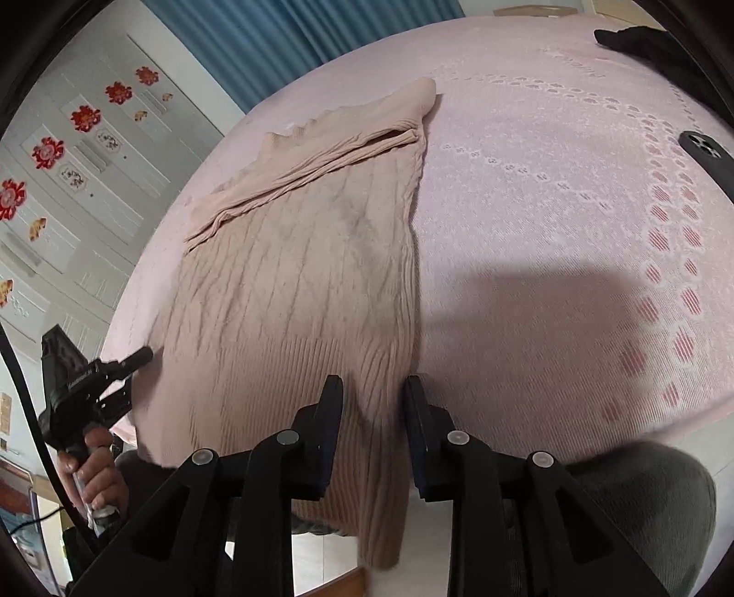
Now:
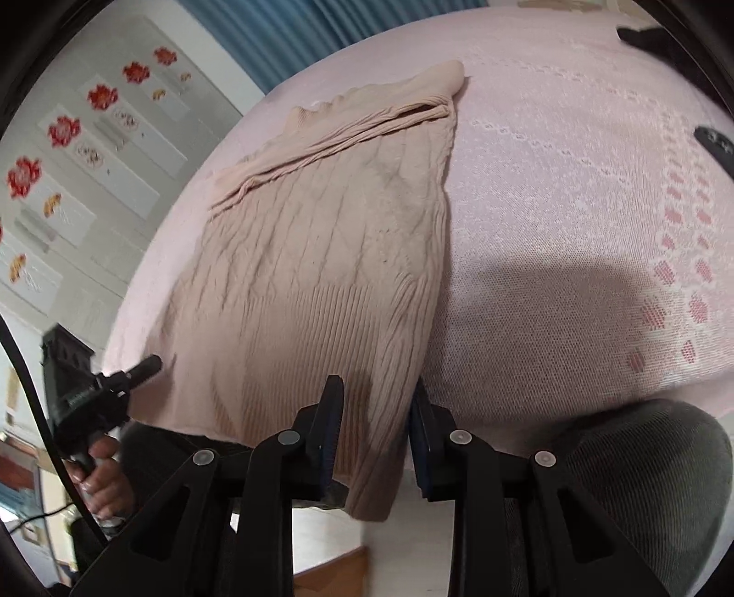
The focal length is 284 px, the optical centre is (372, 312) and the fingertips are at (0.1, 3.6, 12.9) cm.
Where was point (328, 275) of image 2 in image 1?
[296, 325]
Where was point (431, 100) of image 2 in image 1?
[400, 125]
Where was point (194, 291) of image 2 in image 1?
[171, 330]
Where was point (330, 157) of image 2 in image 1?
[300, 189]
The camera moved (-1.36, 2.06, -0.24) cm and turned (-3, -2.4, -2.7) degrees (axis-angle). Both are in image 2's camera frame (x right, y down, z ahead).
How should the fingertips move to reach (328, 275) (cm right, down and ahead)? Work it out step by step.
In image 1: (296, 325)
Lens distortion: small
Without the rotation = (296, 325) rotated by (3, 2.4, 2.7) degrees = (308, 307)
Shift in y = 307 − 275 = 32 px
Pixels from centre = 307 − 312 = -5 px
Depth = (focal length × move down − pixels from centre × move ahead) ÷ shift = (284 × 2.06 − (-5) × (-0.24)) ÷ 32 = (585.04 − 1.2) ÷ 32 = 583.84 ÷ 32 = 18.2 cm
Right of the camera = (x − centre x) × depth ÷ focal length = (328 − 372) × 18.2 ÷ 284 = -2.8 cm
Down from the camera = (y − centre y) × depth ÷ focal length = (275 − 312) × 18.2 ÷ 284 = -2.4 cm
From the fingertips = (right, down, depth) − fingertips = (-2.8, -2.4, 18.2) − (0.1, 3.6, 12.9) = (-2.9, -6.0, 5.3) cm
Between the fingers? no
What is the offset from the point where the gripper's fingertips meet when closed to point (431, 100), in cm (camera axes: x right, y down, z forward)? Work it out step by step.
In image 1: (400, 125)
Lens distortion: too large to triangulate
Depth ≈ 21.0 cm
Right of the camera ≈ 5.7 cm
Down from the camera ≈ -20.2 cm
From the fingertips = (right, down, depth) − fingertips = (5.7, -20.2, 21.0) − (0.1, 3.6, 12.9) = (5.6, -23.8, 8.1) cm
Between the fingers? no
